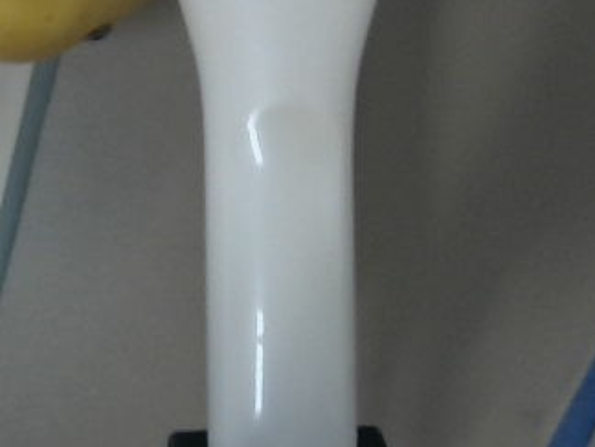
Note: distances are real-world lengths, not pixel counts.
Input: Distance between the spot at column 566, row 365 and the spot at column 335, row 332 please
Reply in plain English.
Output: That's roughly 10.7 centimeters.
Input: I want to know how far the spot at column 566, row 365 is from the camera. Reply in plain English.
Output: Roughly 21.7 centimeters.
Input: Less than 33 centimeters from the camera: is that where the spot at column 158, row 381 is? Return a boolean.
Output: True
